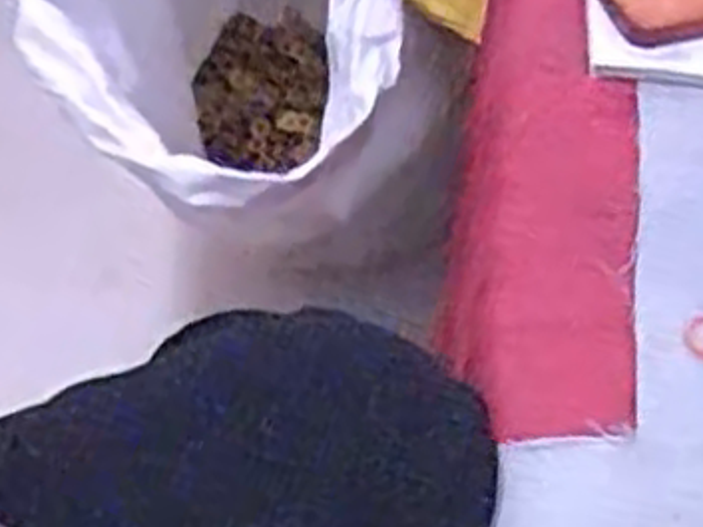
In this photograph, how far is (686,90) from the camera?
1.598ft

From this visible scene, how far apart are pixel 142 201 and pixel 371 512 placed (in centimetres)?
69.9

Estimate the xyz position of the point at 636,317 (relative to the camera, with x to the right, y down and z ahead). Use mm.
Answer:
(96, 18, 420)

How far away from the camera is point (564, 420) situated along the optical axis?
39.2 centimetres

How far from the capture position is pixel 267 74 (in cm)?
105.0

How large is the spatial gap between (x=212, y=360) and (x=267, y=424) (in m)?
0.024

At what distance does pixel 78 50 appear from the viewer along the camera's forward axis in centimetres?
70.9

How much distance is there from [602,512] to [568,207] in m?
0.119

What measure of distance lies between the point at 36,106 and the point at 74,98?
41.2 centimetres

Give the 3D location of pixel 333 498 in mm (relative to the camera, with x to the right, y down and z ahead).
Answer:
(-5, 68, 370)

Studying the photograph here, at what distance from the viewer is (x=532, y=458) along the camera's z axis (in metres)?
0.385

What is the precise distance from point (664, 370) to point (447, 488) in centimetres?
8.5

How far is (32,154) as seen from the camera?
1.086 m

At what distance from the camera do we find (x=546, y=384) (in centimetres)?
40.0

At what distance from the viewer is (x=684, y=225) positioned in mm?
441

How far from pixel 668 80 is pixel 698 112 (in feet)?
0.058

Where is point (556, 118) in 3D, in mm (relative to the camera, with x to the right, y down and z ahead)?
(77, -55, 477)

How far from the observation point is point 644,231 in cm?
44.3
